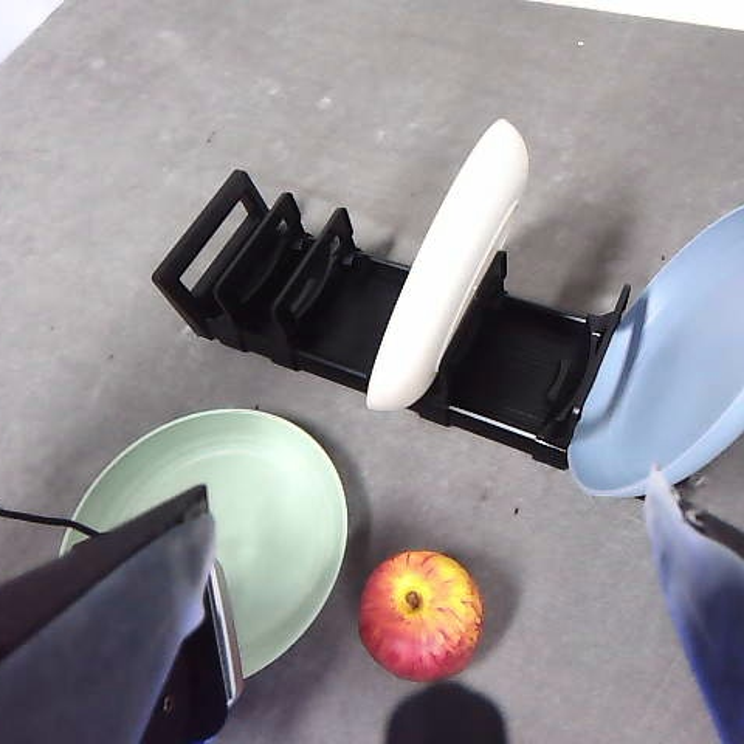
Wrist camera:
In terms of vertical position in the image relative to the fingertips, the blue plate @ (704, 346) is further up.
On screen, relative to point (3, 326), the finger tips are lower.
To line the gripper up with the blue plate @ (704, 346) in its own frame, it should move 16 centimetres to the right and 7 centimetres down.
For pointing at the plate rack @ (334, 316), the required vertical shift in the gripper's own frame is down.
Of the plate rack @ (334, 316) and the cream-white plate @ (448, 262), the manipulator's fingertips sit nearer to the cream-white plate.
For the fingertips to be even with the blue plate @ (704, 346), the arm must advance 28 centimetres.
